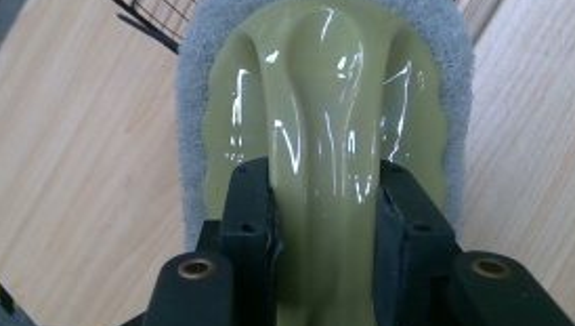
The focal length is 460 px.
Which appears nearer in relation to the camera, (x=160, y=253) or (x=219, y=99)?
(x=219, y=99)

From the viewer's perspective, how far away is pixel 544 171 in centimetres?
23.8

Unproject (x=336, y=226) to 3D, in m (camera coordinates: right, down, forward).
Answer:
(0.009, 0.012, 0.088)

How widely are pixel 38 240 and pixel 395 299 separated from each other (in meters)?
0.350

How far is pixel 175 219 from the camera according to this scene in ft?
1.009

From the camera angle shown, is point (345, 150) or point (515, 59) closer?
point (345, 150)

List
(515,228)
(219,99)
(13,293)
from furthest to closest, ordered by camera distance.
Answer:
(13,293)
(515,228)
(219,99)

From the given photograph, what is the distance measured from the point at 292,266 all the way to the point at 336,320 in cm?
1.4

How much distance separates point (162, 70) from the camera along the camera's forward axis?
1.115ft

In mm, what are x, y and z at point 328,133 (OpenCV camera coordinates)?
(8, -6, 88)

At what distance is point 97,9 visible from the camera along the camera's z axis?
0.379 m

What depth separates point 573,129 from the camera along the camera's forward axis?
23.7cm

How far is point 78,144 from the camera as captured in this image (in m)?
0.356

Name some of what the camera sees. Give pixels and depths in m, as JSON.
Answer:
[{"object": "pale green scrubber", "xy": [330, 129], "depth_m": 0.088}]

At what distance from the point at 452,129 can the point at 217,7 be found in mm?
68

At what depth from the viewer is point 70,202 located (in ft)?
1.139

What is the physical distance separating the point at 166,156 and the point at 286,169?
0.815 feet

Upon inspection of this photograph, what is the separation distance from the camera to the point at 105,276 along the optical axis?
1.047ft
